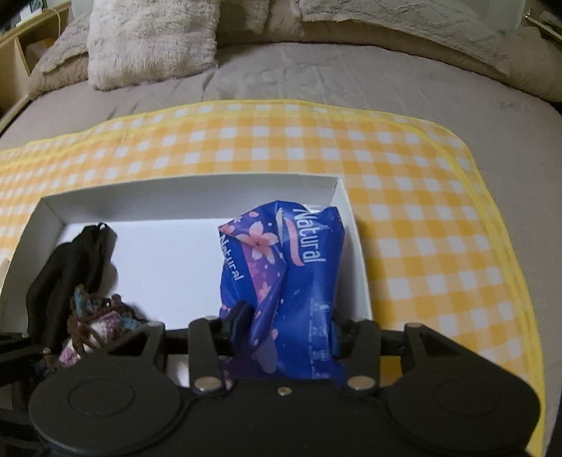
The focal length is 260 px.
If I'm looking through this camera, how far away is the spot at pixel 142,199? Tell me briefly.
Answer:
Somewhere near 21.1 centimetres.
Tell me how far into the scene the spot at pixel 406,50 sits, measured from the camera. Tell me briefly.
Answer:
The depth is 51.2 centimetres.
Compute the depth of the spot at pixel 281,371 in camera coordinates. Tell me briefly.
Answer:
Looks like 11.1 centimetres.
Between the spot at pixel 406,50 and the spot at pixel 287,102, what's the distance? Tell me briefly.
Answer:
That's roughly 49.7 centimetres.
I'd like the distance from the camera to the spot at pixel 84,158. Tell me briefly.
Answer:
It's roughly 28.9 centimetres from the lens.
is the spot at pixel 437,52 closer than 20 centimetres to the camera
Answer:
nope
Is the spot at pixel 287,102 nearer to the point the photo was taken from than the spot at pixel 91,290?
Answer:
nope
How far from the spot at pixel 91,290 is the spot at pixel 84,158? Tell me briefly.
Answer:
approx 24.6 centimetres
